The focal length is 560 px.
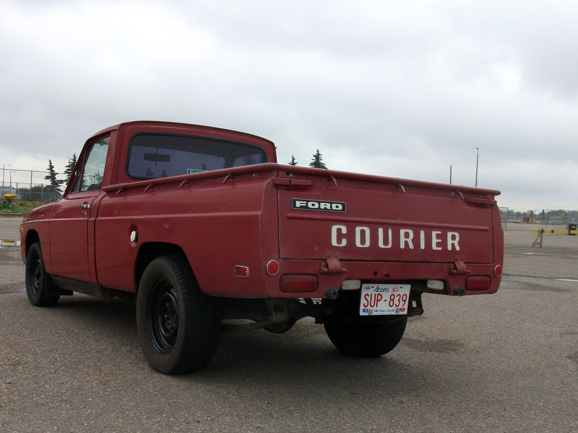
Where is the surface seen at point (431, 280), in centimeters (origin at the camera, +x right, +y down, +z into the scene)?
(99, 44, 388)

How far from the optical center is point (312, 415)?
10.8 feet

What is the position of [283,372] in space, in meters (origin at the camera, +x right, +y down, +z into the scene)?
(-0.04, 1.17, 4.19)

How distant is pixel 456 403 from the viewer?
3618 mm

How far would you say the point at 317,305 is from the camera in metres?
4.07

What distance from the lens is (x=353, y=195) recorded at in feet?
11.6

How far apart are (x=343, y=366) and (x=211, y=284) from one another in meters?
1.52

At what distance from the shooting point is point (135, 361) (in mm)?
4320

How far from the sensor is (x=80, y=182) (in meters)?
5.86

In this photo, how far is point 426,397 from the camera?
369 cm

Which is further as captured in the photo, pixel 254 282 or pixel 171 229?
pixel 171 229

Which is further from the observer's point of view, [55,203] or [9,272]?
[9,272]

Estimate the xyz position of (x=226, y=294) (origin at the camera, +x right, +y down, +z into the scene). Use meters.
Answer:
(-0.38, 0.48, 3.42)

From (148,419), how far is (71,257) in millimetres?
2737

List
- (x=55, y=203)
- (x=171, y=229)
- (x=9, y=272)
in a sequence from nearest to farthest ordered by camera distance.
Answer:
(x=171, y=229) → (x=55, y=203) → (x=9, y=272)

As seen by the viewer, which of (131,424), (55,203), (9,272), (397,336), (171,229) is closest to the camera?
(131,424)

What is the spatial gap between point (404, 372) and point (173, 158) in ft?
9.31

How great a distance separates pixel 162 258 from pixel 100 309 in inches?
114

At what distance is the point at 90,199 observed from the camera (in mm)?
5187

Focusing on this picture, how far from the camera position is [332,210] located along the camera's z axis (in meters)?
3.42

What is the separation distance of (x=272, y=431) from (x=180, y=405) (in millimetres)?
653

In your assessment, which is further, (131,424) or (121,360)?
(121,360)

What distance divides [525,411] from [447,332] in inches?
92.4
